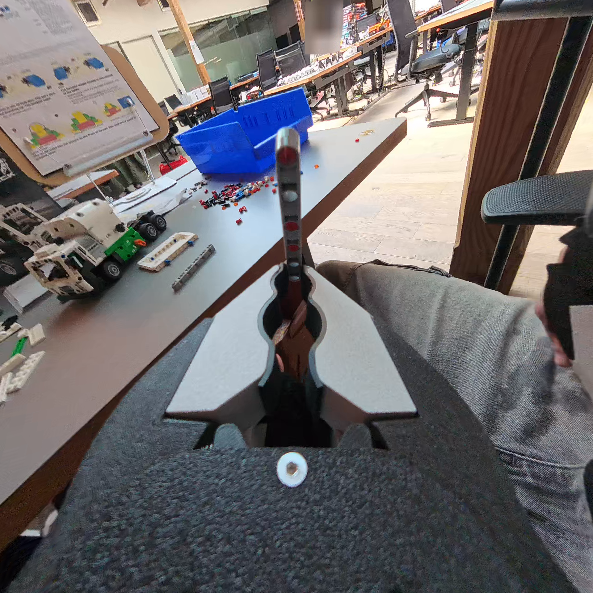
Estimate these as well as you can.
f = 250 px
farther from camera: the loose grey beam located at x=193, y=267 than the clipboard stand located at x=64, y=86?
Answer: No
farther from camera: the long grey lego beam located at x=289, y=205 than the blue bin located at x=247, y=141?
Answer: No
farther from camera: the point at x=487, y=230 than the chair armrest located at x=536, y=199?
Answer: Yes
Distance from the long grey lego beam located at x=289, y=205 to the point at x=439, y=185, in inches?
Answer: 78.4 in
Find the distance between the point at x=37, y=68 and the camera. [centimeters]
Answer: 55.1 cm
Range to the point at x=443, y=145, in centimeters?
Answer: 211.6 cm
